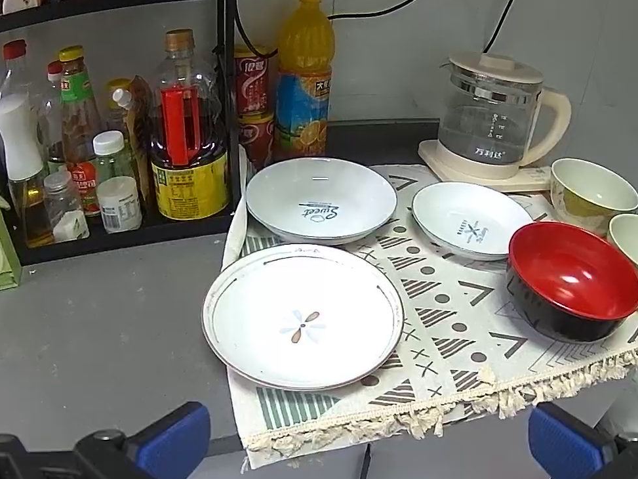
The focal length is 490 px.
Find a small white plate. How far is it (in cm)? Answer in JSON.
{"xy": [472, 220], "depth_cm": 67.1}
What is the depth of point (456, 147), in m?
0.718
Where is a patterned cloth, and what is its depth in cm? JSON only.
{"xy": [442, 338], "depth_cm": 50.7}
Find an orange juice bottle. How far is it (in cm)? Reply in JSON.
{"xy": [305, 75], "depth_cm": 62.3}
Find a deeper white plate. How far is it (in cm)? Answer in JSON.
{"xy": [321, 201], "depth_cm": 66.8}
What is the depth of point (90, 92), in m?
0.487
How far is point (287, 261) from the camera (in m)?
0.537
